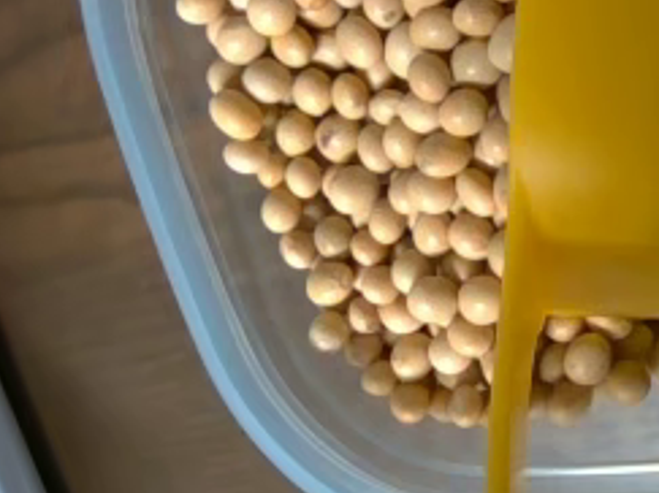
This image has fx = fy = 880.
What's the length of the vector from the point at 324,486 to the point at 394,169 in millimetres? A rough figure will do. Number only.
46
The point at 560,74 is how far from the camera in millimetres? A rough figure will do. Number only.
84
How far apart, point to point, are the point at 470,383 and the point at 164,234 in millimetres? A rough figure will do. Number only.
49
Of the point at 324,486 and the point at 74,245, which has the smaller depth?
point at 324,486
